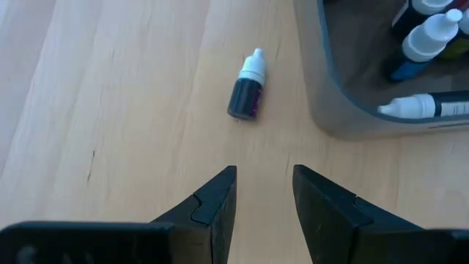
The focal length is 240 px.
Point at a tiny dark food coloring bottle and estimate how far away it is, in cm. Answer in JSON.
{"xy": [243, 106], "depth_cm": 15.0}
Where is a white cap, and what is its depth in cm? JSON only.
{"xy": [253, 72], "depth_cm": 15.5}
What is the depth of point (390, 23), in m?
0.162
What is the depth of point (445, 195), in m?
0.137
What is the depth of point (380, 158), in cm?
14.6
